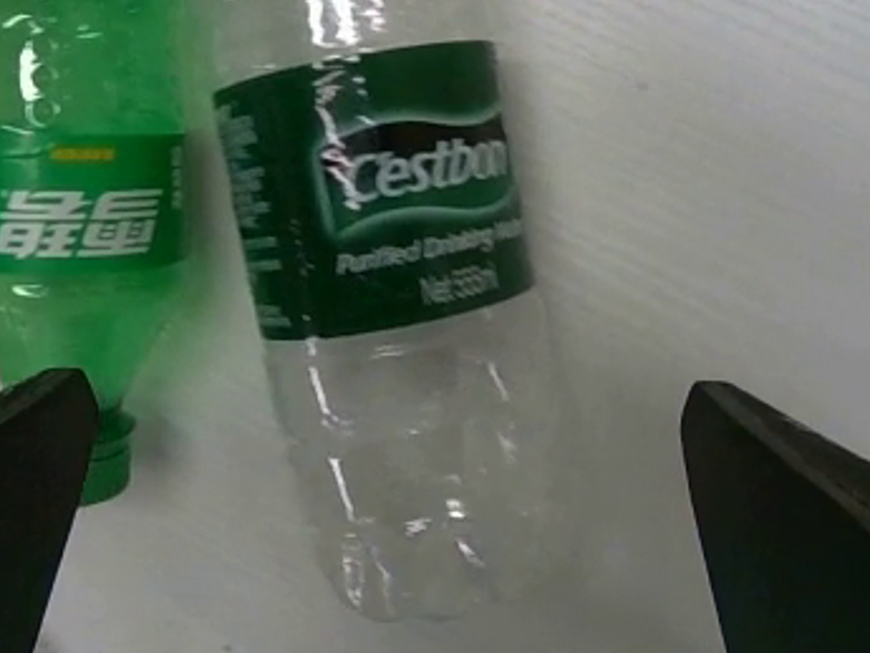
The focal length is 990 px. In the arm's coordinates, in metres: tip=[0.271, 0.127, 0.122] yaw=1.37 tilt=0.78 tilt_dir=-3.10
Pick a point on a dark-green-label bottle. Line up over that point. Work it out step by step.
Dark-green-label bottle: at (379, 258)
Going straight down, the gripper lands at: (458, 342)
Offset right in the image ≈ -0.014 m
Offset up in the image ≈ 0.017 m
Image right, in the arm's axes = (cos(yaw), sin(yaw)) = (cos(1.37), sin(1.37)) = (0.199, 0.980)
Image up, in the arm's axes = (-sin(yaw), cos(yaw)) = (-0.980, 0.199)
Move = offset right × image right + offset up × image up = -0.014 × (0.199, 0.980) + 0.017 × (-0.980, 0.199) = (-0.019, -0.010) m
Goal = tip + move = (0.271, 0.127) + (-0.019, -0.010) = (0.252, 0.117) m
Length of the move = √((-0.019)² + (-0.010)²) = 0.021 m
Lined up already (within 0.02 m)? 0.021 ≥ 0.02, so no
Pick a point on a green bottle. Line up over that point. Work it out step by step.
Green bottle: at (46, 215)
Going straight down, the gripper lands at: (458, 342)
Offset right in the image ≈ -0.090 m
Offset up in the image ≈ 0.023 m
Image right, in the arm's axes = (cos(yaw), sin(yaw)) = (cos(1.37), sin(1.37)) = (0.199, 0.980)
Image up, in the arm's axes = (-sin(yaw), cos(yaw)) = (-0.980, 0.199)
Move = offset right × image right + offset up × image up = -0.090 × (0.199, 0.980) + 0.023 × (-0.980, 0.199) = (-0.040, -0.084) m
Goal = tip + move = (0.271, 0.127) + (-0.040, -0.084) = (0.231, 0.043) m
Length of the move = √((-0.040)² + (-0.084)²) = 0.093 m
Lined up already (within 0.02 m)? 0.093 ≥ 0.02, so no
